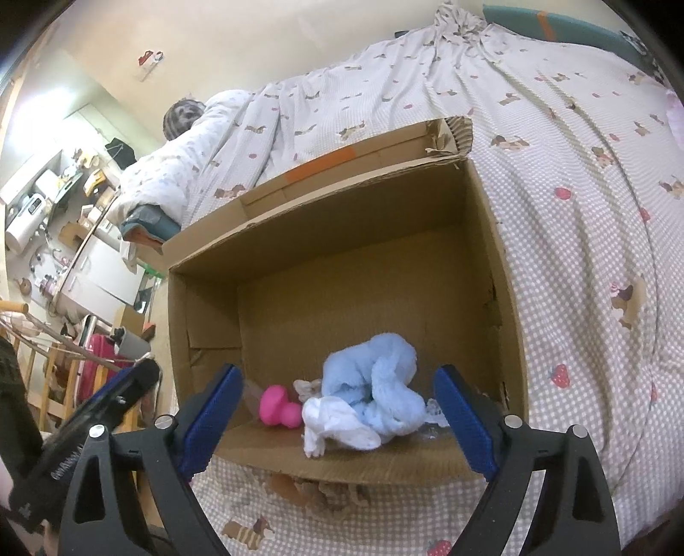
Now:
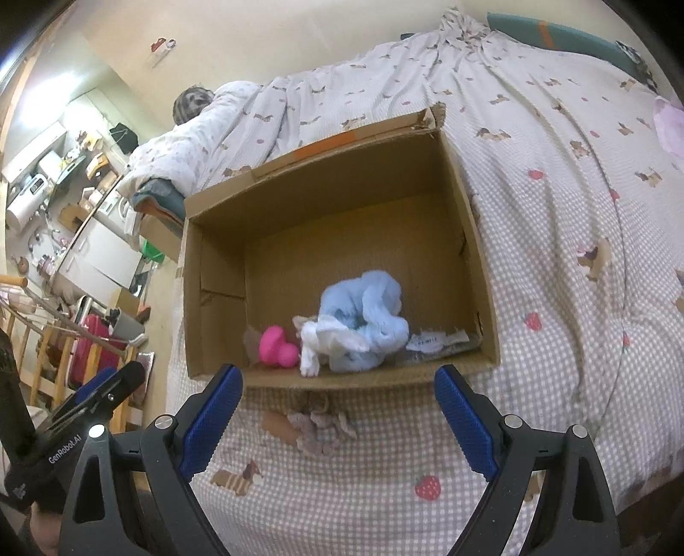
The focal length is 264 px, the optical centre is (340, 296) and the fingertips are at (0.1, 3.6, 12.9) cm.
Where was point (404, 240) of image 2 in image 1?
[419, 286]
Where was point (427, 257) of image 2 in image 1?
[446, 308]
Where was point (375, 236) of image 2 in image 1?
[385, 281]
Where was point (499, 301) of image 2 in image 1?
[526, 356]
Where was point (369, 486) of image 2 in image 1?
[381, 548]
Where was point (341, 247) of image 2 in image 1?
[345, 294]
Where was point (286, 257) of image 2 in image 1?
[284, 304]
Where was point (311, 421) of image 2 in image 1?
[319, 491]
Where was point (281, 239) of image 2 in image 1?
[277, 282]
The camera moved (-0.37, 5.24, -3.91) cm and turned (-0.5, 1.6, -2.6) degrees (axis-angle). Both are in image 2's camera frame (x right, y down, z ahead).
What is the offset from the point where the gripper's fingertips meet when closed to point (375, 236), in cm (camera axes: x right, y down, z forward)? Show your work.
Match in image 1: (385, 281)
Lens distortion: small
Corrected for the turn = (385, 281) rotated by (0.5, -1.6, 2.6) degrees = (378, 281)
Parallax in y = 281 - 236 = 45 px
Pixels from centre = 281 - 296 = -15 px
Depth = (focal length * move down - pixels from centre * move ahead) / parallax = (264 * 5.24 - (-15) * (-3.91)) / 45 = (1383.36 - 58.65) / 45 = 1324.71 / 45 = 29.4 cm
Right of the camera ≈ 4.0 cm
Down from the camera ≈ -6.9 cm
From the fingertips = (right, down, depth) - fingertips = (4.0, -6.9, 29.4) - (0.1, 3.6, 12.9) = (3.9, -10.5, 16.5) cm
Would closing now pinch that exact spot? no
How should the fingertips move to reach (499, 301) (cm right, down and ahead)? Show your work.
Match in image 1: (526, 356)
Lens distortion: too large to triangulate
Depth ≈ 22.6 cm
Right of the camera ≈ 15.7 cm
Down from the camera ≈ 0.5 cm
From the fingertips = (right, down, depth) - fingertips = (15.7, 0.5, 22.6) - (0.1, 3.6, 12.9) = (15.6, -3.1, 9.7) cm
Would closing now pinch that exact spot? no
